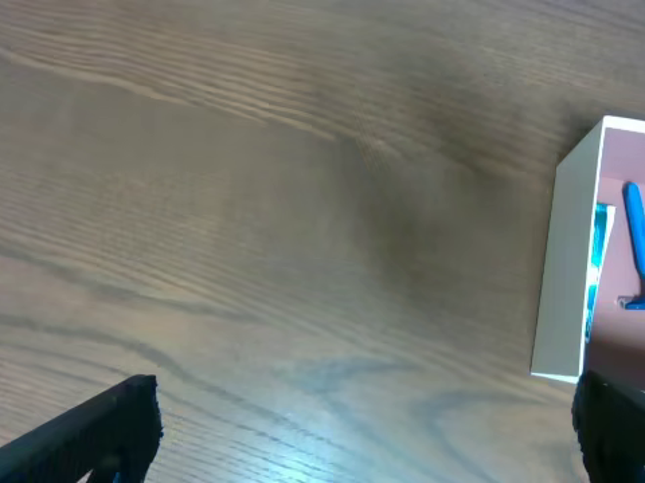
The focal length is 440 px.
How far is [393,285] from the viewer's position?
0.379m

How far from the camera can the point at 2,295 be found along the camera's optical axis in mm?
418

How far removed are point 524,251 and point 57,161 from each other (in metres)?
0.454

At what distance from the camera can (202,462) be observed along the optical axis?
0.361 metres

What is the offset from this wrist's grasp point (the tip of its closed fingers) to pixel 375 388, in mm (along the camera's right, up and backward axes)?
(38, -88, -264)

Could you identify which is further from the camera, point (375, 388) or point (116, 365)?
point (116, 365)

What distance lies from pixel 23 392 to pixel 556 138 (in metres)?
0.530

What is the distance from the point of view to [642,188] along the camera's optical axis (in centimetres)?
37.0

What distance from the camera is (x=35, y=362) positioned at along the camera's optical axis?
39.8 cm

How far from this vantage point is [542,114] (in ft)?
1.324

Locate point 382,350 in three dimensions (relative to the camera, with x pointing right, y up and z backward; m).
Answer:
(0.051, -0.093, -0.367)

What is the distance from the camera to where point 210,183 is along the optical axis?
0.424m

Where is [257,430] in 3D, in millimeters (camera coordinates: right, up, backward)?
(-53, -155, -362)

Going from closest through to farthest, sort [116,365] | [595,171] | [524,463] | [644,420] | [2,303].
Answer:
1. [644,420]
2. [595,171]
3. [524,463]
4. [116,365]
5. [2,303]

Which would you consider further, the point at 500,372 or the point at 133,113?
the point at 133,113

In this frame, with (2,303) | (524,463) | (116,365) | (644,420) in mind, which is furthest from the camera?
(2,303)

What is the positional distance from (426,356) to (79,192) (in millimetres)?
359

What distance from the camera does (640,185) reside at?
37.1cm

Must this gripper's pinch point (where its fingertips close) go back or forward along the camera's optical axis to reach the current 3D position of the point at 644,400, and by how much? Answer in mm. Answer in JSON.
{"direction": "back", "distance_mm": 24}

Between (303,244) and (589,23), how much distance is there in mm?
370

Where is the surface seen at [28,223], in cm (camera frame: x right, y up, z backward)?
(-27.7, 1.7, -43.4)

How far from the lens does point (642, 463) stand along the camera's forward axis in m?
0.068

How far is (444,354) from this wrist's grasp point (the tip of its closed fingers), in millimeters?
288

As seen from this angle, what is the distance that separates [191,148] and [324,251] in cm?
16.8

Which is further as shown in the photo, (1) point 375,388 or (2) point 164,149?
(2) point 164,149

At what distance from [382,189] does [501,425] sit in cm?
22.6

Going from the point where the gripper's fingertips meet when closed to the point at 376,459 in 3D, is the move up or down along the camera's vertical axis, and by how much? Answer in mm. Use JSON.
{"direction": "down", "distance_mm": 141}
